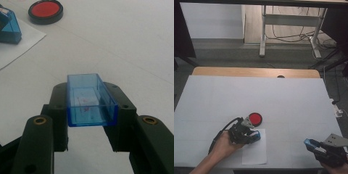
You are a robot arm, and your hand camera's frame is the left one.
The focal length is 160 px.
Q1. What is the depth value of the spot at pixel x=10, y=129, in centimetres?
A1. The spot at pixel x=10, y=129 is at a depth of 17.9 cm.

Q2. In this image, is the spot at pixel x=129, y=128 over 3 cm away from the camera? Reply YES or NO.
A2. YES

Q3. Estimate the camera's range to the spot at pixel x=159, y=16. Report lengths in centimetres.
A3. The camera is separated from the spot at pixel x=159, y=16 by 31.7 cm.

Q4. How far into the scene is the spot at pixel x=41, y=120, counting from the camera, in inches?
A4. Measured from the camera, the spot at pixel x=41, y=120 is 2.8 in away.

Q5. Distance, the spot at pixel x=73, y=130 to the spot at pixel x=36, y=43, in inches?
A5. The distance from the spot at pixel x=73, y=130 to the spot at pixel x=36, y=43 is 6.6 in.

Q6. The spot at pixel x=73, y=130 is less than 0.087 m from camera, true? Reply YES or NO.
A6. NO

